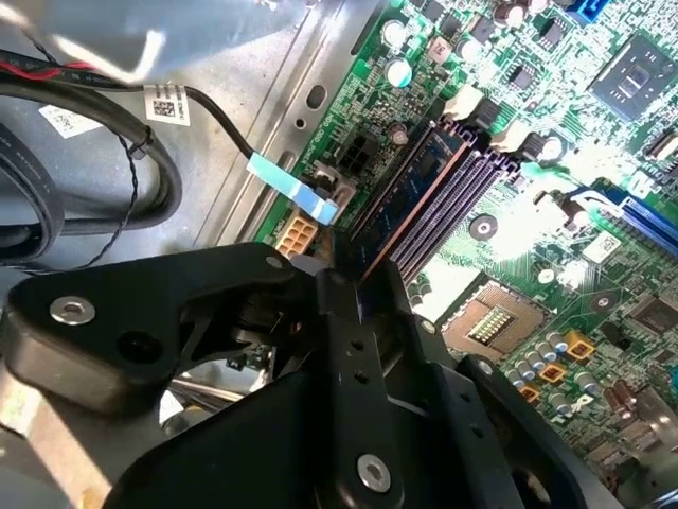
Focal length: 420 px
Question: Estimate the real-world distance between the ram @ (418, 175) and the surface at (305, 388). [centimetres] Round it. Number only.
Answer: 9

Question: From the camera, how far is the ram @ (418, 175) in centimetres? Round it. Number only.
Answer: 14

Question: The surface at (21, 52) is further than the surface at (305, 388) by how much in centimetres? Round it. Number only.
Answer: 5

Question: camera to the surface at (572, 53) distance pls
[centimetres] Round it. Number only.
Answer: 14

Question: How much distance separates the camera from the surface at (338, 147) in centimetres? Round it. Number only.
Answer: 16

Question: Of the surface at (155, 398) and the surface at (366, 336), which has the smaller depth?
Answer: surface at (155, 398)

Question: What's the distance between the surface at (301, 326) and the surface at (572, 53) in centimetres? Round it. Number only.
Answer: 13

